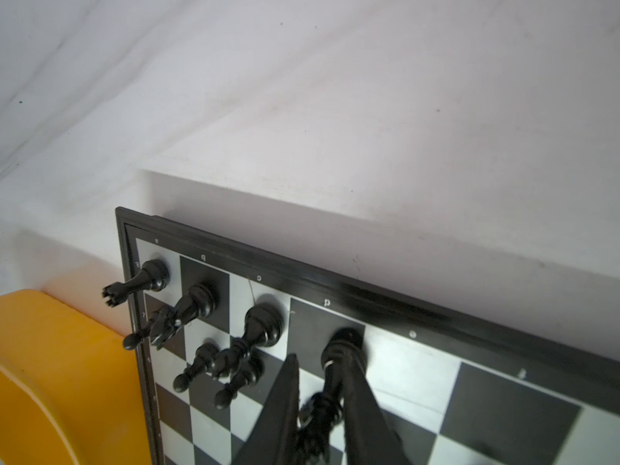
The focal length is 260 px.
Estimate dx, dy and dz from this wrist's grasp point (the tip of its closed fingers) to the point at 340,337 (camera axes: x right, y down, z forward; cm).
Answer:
(1.2, -0.4, 1.8)

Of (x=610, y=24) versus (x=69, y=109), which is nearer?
(x=610, y=24)

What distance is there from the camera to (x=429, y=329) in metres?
0.096

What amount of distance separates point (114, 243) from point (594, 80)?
0.283 meters

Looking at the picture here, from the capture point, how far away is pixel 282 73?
0.116m

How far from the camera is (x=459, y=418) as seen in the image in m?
0.101

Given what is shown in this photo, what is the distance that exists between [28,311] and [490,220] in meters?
0.370

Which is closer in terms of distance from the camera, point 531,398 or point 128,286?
point 531,398

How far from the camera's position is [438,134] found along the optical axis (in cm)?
9.6

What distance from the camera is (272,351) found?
0.135 metres

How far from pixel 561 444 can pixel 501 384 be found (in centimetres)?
2.5

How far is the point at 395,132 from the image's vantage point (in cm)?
10.2

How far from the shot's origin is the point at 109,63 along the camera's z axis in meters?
0.161

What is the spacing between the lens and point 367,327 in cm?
10.8

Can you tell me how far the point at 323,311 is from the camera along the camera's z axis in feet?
0.378

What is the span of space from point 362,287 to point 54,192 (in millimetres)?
280

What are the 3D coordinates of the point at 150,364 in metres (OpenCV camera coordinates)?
(-0.114, 0.088, 0.195)

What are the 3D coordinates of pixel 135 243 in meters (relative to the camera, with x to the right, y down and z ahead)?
(-0.106, 0.006, 0.162)

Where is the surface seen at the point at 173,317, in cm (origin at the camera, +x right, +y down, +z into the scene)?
(-6.5, 3.7, 12.7)

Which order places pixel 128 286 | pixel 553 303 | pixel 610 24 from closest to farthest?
pixel 610 24 < pixel 553 303 < pixel 128 286

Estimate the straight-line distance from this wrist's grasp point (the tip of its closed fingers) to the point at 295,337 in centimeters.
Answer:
3.1

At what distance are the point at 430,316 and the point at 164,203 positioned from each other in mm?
166

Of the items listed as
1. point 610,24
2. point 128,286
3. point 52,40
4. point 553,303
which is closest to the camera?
point 610,24

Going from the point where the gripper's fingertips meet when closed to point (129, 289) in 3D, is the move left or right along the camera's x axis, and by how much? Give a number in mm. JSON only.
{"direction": "left", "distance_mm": 97}

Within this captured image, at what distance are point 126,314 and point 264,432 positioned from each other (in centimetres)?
22.7

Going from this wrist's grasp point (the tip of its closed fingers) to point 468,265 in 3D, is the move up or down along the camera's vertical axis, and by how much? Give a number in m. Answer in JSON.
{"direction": "up", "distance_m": 0.034}

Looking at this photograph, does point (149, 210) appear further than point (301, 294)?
Yes
